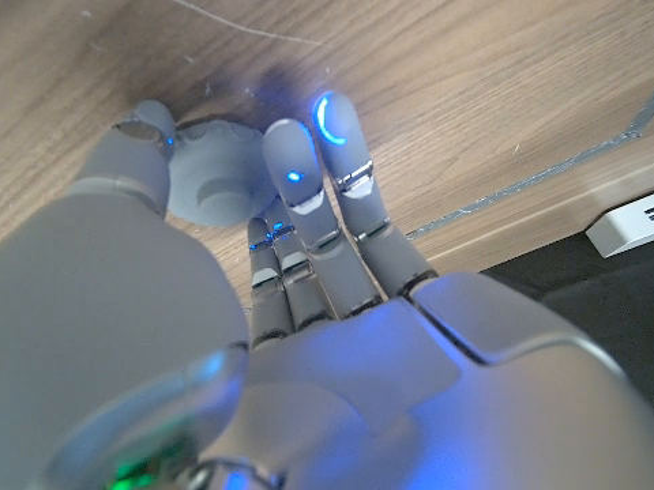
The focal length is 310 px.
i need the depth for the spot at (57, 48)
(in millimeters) About 94 mm.
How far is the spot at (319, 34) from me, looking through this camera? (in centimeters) It's roughly 11.8 cm from the lens.
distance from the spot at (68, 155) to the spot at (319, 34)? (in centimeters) Best guess: 11.4 cm.
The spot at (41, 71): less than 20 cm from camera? yep
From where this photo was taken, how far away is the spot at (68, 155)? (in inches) The spot at (68, 155) sits about 4.9 in away.
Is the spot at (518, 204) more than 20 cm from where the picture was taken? yep
